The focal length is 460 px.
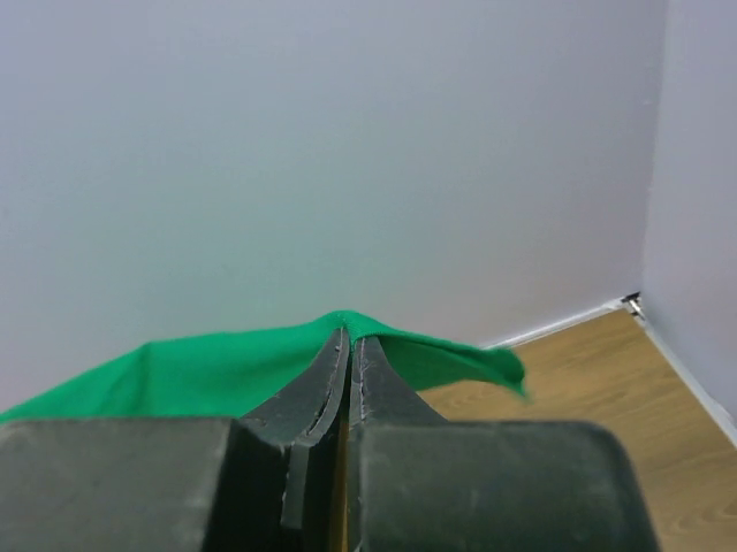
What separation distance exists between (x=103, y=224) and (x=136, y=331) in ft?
0.562

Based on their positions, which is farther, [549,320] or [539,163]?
[549,320]

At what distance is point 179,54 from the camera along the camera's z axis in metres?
0.390

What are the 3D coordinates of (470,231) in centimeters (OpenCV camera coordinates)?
(12.5, -6.0, 57.2)

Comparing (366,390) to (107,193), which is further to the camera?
(107,193)

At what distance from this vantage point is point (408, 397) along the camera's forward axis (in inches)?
3.45

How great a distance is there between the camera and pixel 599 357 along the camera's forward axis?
2.208 feet

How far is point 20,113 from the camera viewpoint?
1.313 feet

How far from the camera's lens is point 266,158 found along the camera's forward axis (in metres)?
0.466

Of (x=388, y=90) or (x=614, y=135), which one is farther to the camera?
(x=614, y=135)

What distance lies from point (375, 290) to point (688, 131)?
399 millimetres

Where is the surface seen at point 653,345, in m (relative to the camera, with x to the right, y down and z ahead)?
(0.412, 0.097, 0.657)

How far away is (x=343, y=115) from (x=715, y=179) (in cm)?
39.2

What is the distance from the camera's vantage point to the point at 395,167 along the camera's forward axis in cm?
49.5

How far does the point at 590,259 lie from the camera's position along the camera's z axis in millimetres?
639

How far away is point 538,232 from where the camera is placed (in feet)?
1.940

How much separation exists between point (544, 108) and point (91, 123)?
0.445 m
